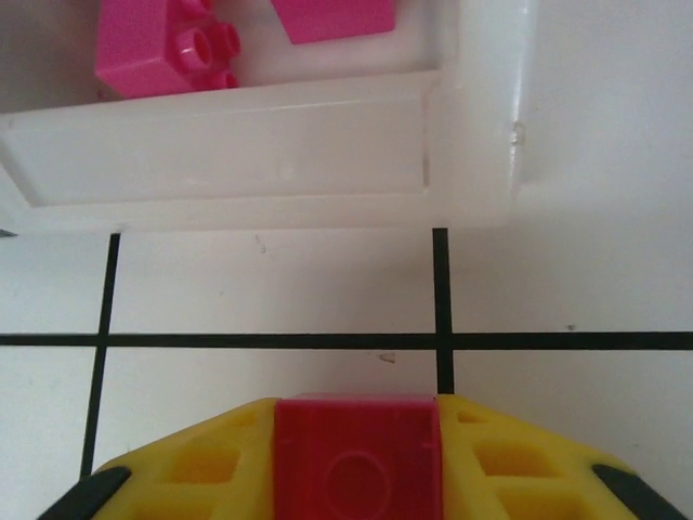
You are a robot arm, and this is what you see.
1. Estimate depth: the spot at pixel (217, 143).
3 inches.
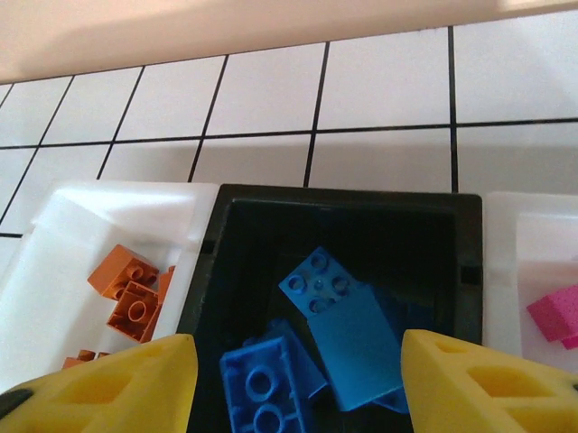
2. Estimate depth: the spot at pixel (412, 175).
9 inches.
